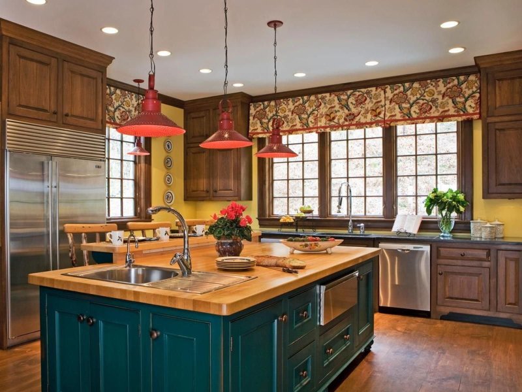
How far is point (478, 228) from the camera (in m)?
4.723
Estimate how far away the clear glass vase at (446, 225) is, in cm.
492.6
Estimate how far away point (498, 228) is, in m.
4.680
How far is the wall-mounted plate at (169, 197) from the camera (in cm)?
642.2
